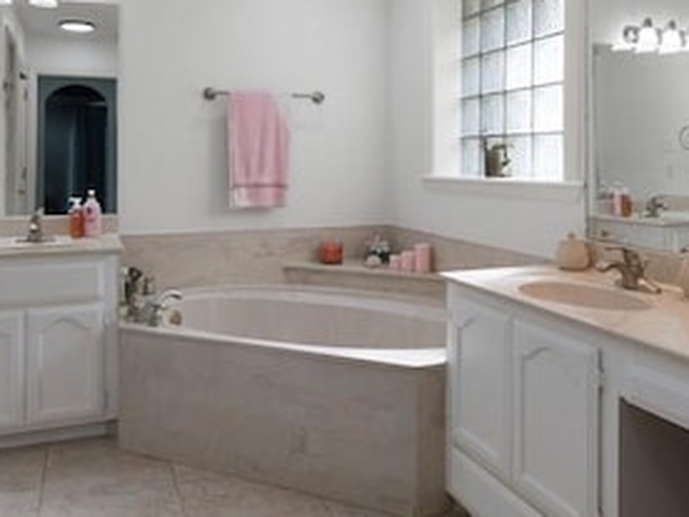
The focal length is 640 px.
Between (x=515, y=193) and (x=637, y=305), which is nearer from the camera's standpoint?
(x=637, y=305)

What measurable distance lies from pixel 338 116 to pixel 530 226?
1.51 m

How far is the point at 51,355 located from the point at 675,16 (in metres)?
2.75

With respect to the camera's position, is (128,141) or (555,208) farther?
(128,141)

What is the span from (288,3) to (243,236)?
1.35 m

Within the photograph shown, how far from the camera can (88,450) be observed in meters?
2.93

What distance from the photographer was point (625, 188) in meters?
2.20

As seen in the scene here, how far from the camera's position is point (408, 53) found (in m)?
3.53

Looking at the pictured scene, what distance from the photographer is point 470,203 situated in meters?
3.08

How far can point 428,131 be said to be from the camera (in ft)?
11.1

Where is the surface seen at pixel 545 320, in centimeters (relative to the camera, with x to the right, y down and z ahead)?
(55, 15, 179)

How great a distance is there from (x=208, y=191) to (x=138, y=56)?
811mm

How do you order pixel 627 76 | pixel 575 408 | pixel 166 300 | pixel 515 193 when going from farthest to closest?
pixel 166 300 > pixel 515 193 > pixel 627 76 > pixel 575 408

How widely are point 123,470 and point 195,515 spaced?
1.64ft

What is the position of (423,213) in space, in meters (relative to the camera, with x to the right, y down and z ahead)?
(0.43, -0.27, 3.50)

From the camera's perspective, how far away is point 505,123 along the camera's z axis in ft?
10.1

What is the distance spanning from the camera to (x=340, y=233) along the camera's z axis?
3823mm

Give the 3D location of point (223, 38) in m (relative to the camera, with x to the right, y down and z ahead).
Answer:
(-0.67, -1.23, 3.41)

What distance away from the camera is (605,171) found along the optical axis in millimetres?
2254

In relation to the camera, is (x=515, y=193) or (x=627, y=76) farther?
(x=515, y=193)

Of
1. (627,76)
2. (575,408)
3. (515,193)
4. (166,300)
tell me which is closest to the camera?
(575,408)

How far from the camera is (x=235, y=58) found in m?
3.45

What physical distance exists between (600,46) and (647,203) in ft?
1.90
